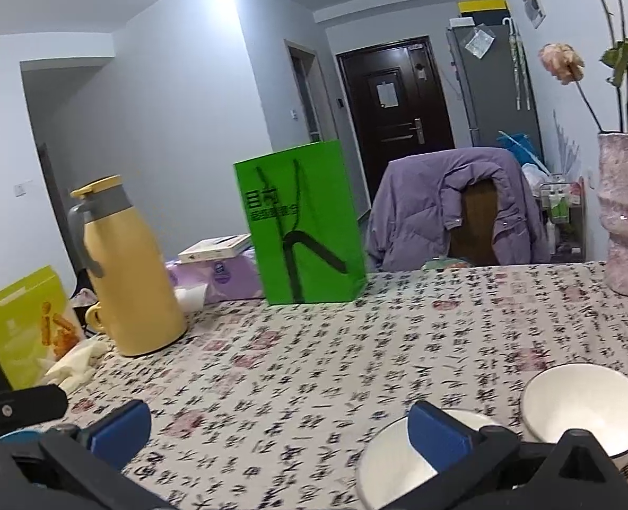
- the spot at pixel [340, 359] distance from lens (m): 0.51
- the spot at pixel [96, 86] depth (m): 3.31
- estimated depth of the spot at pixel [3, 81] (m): 2.12
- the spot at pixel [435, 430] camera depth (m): 0.10
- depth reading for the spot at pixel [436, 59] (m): 4.29
